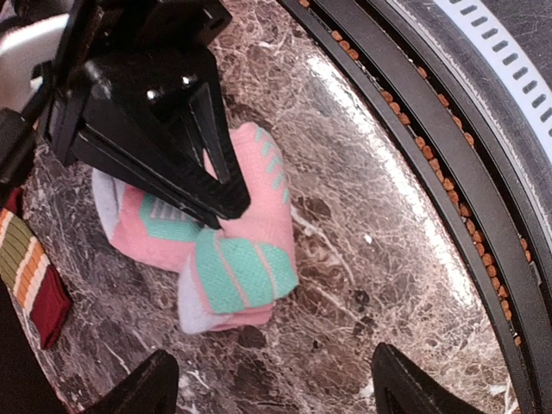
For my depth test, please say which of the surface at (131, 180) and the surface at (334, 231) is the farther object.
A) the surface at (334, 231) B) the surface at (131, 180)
A) the surface at (334, 231)

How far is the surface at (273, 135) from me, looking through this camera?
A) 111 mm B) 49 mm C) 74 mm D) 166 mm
D) 166 mm

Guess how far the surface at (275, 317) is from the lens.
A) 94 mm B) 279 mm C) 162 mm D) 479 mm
C) 162 mm

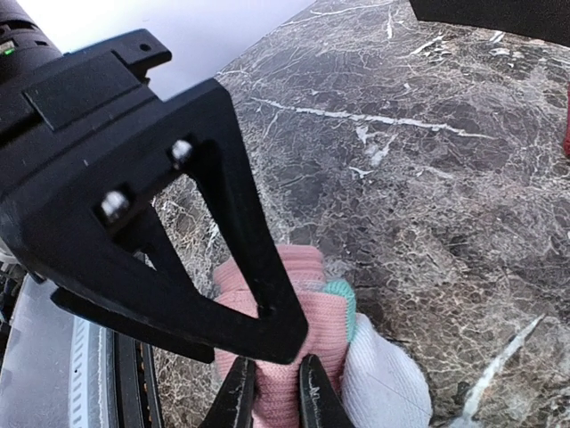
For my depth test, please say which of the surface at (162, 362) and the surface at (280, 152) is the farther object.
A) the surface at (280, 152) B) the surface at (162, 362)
A) the surface at (280, 152)

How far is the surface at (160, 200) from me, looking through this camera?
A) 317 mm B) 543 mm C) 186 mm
A) 317 mm

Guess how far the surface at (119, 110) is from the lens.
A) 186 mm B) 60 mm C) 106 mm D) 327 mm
B) 60 mm

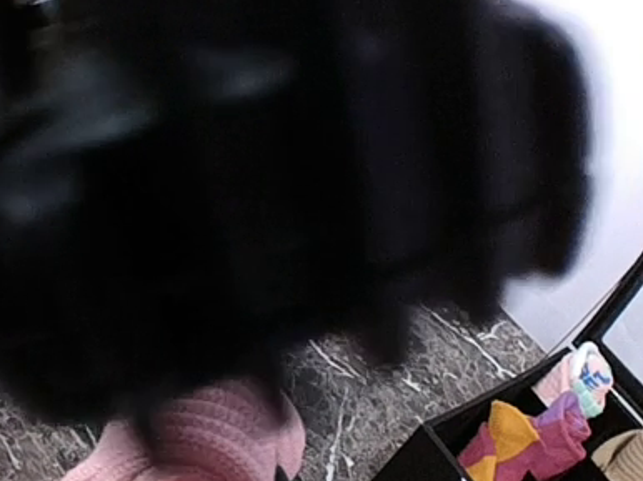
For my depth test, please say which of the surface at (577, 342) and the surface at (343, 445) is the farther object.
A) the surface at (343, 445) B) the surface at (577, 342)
B) the surface at (577, 342)

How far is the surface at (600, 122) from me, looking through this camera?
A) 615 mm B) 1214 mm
A) 615 mm

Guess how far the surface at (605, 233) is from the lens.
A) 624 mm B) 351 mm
A) 624 mm

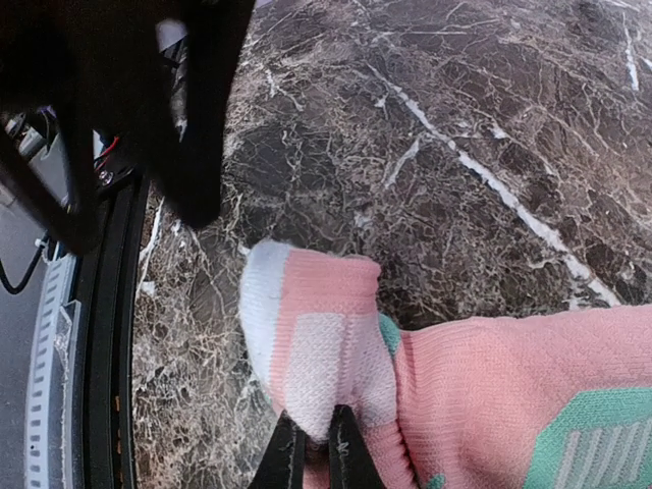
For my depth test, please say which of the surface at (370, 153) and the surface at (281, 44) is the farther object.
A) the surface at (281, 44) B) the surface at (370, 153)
A) the surface at (281, 44)

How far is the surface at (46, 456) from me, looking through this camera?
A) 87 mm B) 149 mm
B) 149 mm

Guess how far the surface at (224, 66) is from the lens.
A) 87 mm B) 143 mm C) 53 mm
A) 87 mm

